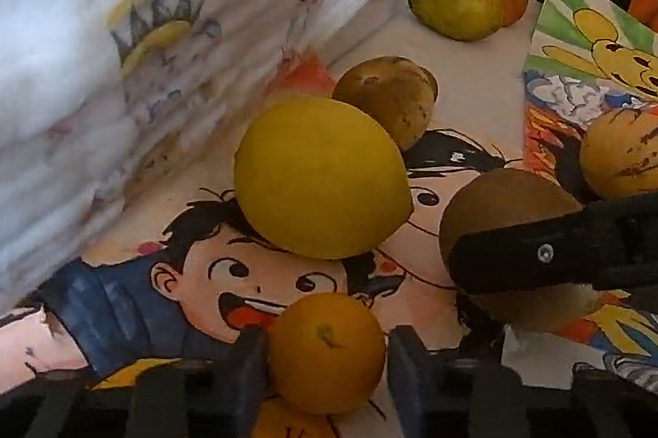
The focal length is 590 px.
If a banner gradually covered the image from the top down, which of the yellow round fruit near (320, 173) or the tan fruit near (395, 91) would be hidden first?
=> the tan fruit
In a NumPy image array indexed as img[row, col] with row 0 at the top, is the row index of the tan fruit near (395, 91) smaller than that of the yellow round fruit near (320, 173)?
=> yes
